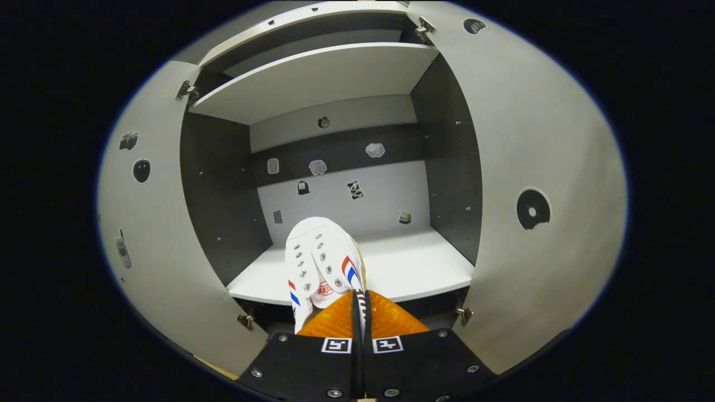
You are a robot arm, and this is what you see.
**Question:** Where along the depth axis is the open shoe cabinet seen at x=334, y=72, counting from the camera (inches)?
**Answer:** 10.2

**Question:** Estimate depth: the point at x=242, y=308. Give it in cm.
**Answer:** 26.9

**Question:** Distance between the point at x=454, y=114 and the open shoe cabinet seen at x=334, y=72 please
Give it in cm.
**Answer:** 24.9

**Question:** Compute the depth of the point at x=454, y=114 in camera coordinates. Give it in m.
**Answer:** 0.222

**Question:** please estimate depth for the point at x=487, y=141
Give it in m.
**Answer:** 0.149

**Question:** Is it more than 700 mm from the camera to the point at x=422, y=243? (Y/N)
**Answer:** N.

